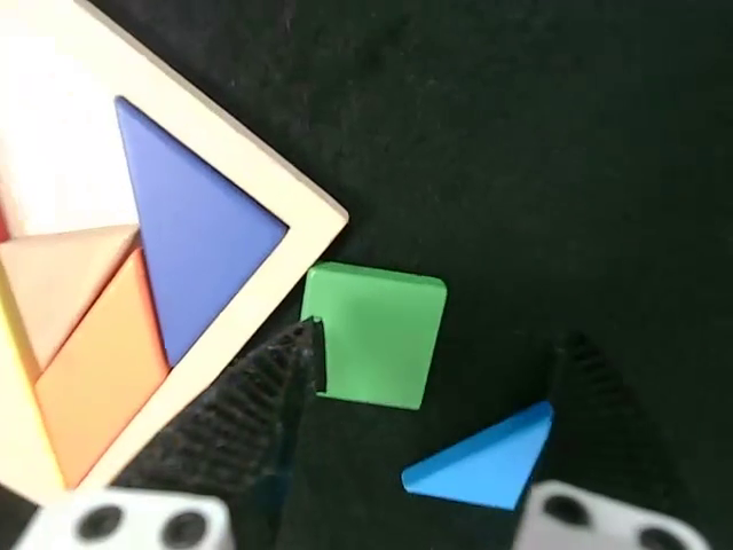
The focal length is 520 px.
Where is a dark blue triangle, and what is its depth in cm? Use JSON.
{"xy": [196, 241], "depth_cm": 12.7}
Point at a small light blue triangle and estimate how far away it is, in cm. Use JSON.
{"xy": [480, 460], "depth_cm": 14.9}
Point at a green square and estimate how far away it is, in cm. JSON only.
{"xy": [372, 332], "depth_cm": 13.3}
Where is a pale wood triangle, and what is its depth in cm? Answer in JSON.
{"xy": [64, 281], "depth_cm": 13.2}
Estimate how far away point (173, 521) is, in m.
0.074
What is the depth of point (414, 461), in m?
0.158
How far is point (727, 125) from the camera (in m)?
0.130
